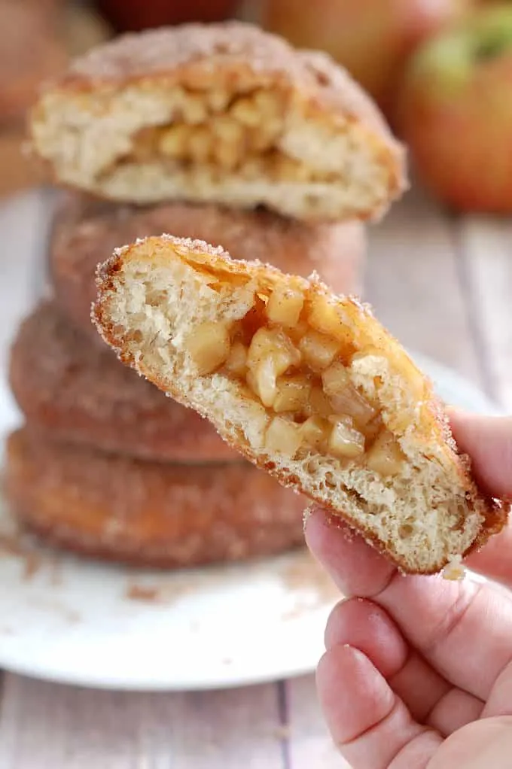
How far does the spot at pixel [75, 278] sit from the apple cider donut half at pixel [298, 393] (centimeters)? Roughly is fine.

11 centimeters.

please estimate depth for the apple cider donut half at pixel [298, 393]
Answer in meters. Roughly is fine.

0.29 meters.

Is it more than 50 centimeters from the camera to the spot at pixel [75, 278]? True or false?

False.

